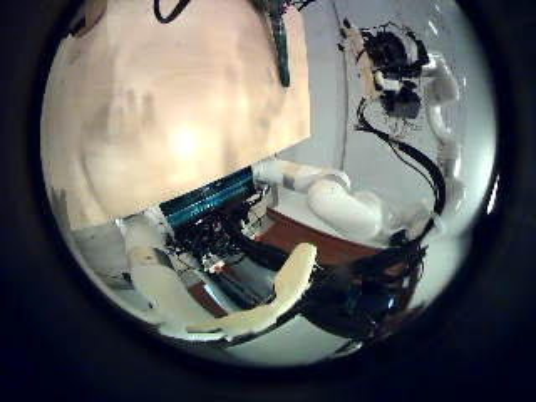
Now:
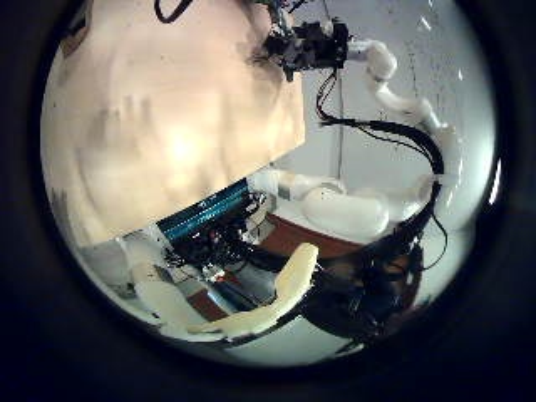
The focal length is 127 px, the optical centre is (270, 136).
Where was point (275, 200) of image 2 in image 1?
[277, 195]
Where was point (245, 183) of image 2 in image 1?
[250, 172]
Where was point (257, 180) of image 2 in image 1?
[262, 169]
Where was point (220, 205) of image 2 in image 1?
[223, 192]
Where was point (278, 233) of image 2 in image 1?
[279, 229]
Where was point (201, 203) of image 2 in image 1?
[206, 189]
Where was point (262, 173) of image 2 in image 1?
[267, 162]
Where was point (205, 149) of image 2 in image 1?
[213, 134]
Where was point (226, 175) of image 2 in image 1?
[232, 161]
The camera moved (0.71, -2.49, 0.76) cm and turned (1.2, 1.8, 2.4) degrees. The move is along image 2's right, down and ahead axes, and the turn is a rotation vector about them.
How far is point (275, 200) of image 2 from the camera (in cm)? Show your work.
Same point in image 1: (277, 195)
Lens distortion: small
With the camera's turn undone = (277, 195) rotated by (-1.2, -1.8, -2.4) degrees = (276, 198)
Parallax in y = 198 - 200 = -2 px, too small to triangulate
Depth ≈ 163.8 cm
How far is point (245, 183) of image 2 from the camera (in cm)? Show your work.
Same point in image 1: (250, 172)
Lens distortion: small
With the camera's turn undone = (250, 172) rotated by (-1.2, -1.8, -2.4) degrees = (247, 176)
Parallax in y = 176 - 183 = -7 px, too small to triangulate
Depth ≈ 43.9 cm
